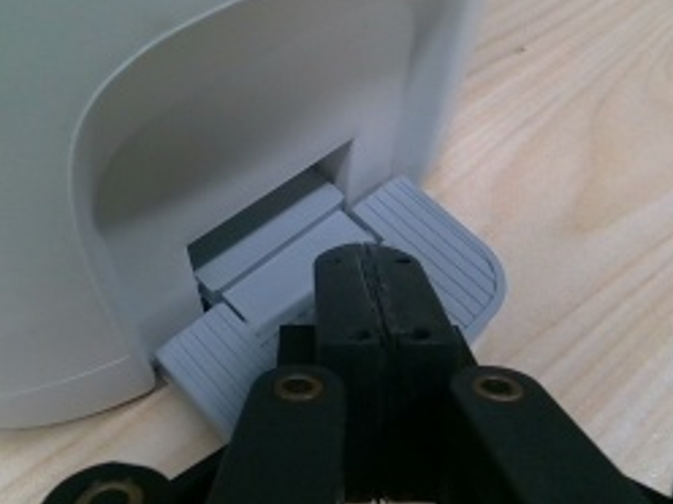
**Question:** Which has the lower depth value, the spot at (275, 391) or the grey ribbed pedal @ (430, 234)?
**Answer:** Should be the spot at (275, 391).

**Question:** From the camera, how far is the spot at (36, 453), in cm?
**Answer:** The depth is 10.9 centimetres.

**Question:** Tell me whether the spot at (668, 294) is closer to the camera than the spot at (563, 109).
**Answer:** Yep.

**Question:** Is the spot at (438, 486) less than 4 centimetres from the camera?
**Answer:** Nope.

**Question:** From where the camera stands, is the spot at (63, 302) or the spot at (194, 361) closer?
**Answer:** The spot at (63, 302), it seems.

